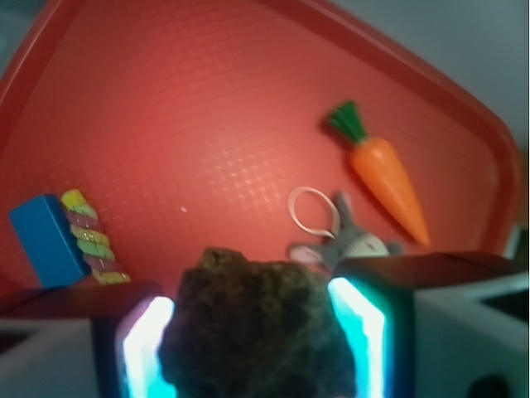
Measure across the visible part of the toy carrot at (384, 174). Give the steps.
True size ≈ 3.0 cm
Endpoints: (366, 187), (401, 162)
Size in pixels = √((401 - 366)² + (187 - 162)²) = 43 px
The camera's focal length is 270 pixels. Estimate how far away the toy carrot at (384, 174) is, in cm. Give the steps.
Depth = focal length · true size / size in pixels = 270 · 3.0 / 43 = 18.8 cm
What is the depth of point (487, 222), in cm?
22.3
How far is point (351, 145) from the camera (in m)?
0.205
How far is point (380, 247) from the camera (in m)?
0.174
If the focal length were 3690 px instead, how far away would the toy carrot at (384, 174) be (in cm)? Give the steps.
Depth = focal length · true size / size in pixels = 3690 · 3.0 / 43 = 257.4 cm
